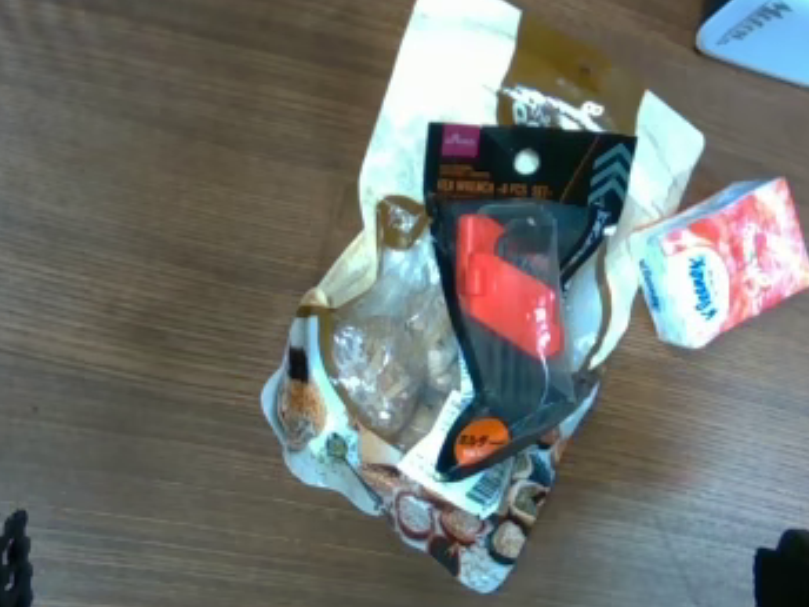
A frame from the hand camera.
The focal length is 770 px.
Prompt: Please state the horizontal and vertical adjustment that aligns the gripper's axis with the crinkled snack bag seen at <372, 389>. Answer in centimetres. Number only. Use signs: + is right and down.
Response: [-0.5, 8.3]

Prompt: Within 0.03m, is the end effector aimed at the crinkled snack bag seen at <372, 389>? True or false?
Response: false

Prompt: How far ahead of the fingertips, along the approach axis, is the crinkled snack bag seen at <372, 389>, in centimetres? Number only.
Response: 17.5

